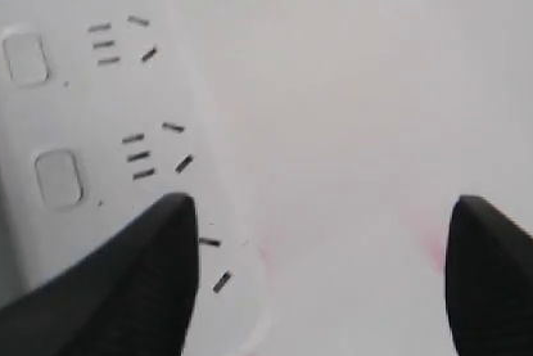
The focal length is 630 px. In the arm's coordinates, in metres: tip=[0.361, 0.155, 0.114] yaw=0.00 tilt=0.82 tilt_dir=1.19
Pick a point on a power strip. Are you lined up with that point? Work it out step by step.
Power strip: pixel (84, 71)
Going straight down, the gripper lands at: (174, 315)
Error right in the picture ≈ -0.046 m
Error up in the picture ≈ 0.078 m
Picture right, in the arm's axes = (cos(yaw), sin(yaw)) = (cos(0.00), sin(0.00)) = (1.000, 0.000)
Picture up, in the arm's axes = (-sin(yaw), cos(yaw)) = (0.000, 1.000)
Move = error right * picture right + error up * picture up = -0.046 * (1.000, 0.000) + 0.078 * (0.000, 1.000) = (-0.046, 0.078) m
Target = tip + move = (0.361, 0.155) + (-0.046, 0.078) = (0.315, 0.233) m
Distance to move = sqrt((-0.046)^2 + 0.078^2) = 0.091 m
Lined up (within 0.02 m)? 0.091 >= 0.02, so no
